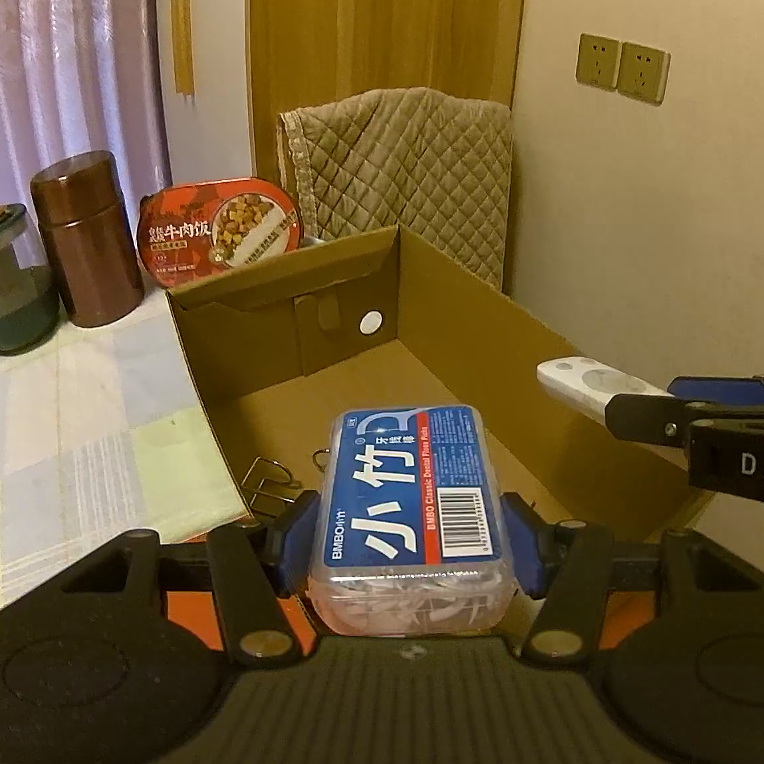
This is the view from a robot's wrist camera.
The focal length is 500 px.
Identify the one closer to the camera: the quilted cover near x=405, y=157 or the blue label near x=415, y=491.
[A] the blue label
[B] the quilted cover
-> A
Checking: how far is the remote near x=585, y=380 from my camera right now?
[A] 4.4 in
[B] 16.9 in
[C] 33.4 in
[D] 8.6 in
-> D
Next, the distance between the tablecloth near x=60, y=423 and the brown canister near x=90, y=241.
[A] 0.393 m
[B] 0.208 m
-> B
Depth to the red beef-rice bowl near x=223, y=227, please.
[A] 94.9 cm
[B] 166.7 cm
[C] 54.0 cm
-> C
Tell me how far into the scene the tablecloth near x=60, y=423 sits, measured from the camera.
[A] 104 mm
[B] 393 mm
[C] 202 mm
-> B
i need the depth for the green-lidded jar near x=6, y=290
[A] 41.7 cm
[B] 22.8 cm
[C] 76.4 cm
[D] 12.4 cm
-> A
